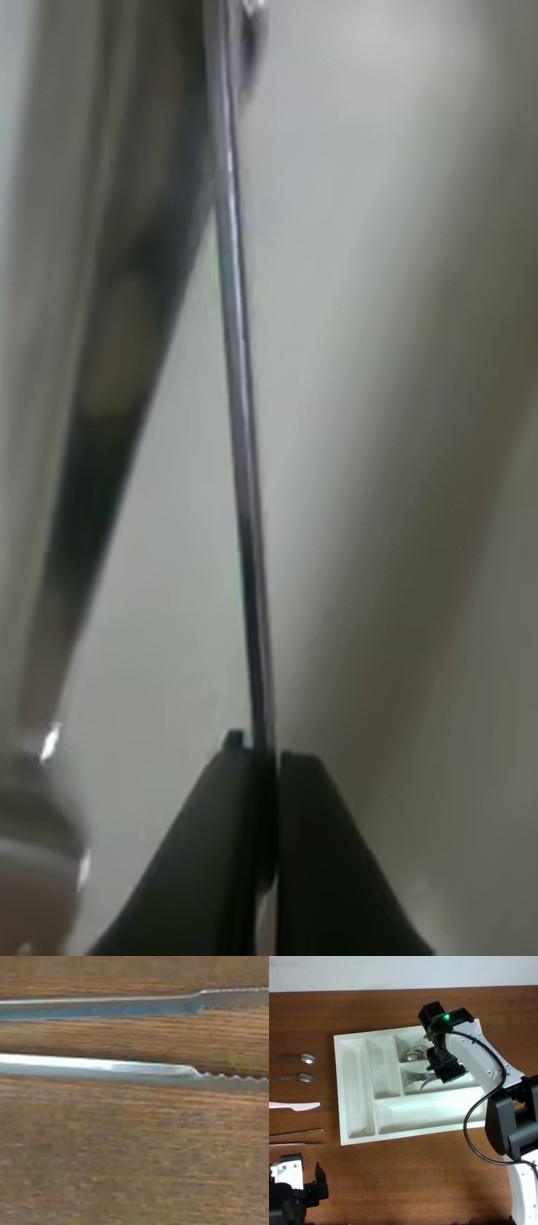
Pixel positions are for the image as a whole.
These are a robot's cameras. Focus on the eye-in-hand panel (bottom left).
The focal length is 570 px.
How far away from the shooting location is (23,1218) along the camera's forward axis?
20.5 cm

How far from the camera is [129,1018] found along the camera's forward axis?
231 mm

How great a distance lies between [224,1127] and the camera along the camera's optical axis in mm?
205

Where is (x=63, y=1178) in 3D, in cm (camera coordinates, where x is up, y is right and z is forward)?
(-3.1, -2.5, 20.9)

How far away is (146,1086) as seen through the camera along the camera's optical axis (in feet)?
0.713

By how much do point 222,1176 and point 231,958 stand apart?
9.3 cm

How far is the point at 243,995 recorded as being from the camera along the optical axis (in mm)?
226

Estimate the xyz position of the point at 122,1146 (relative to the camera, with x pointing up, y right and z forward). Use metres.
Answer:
(-0.020, -0.004, 0.209)

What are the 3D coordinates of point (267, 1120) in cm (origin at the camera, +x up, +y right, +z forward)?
(-1.1, 4.8, 20.3)

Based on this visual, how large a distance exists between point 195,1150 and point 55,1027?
79mm

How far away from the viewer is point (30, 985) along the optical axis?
24.7 cm

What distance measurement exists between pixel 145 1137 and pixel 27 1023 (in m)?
0.072

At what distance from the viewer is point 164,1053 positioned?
0.727 ft

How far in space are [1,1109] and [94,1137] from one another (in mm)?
39

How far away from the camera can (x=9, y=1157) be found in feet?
0.708

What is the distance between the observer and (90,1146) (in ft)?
0.694

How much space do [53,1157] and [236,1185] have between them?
0.220ft

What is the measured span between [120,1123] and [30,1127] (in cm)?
3.4
